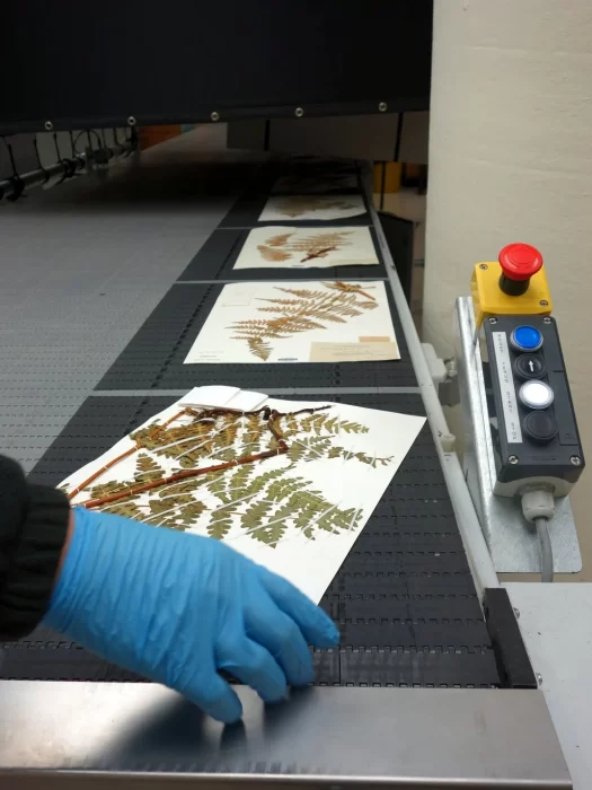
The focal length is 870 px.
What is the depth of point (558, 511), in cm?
77.2
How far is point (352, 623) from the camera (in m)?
0.659
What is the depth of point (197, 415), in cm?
91.0
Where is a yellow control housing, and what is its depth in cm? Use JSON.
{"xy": [503, 301], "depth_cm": 83.5}
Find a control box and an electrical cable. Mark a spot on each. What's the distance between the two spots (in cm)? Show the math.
Control box: pixel (530, 405), depth ≈ 76.8 cm
Electrical cable: pixel (540, 519), depth ≈ 75.7 cm
Offset in the image plane ≈ 10.0 cm
Depth offset = 76.8 − 75.7 = 1.1 cm
Distance = √(offset in the image plane² + depth offset²) = √(10.0² + 1.1²) = 10.1 cm
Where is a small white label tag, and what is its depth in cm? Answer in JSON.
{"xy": [506, 388], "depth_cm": 78.3}
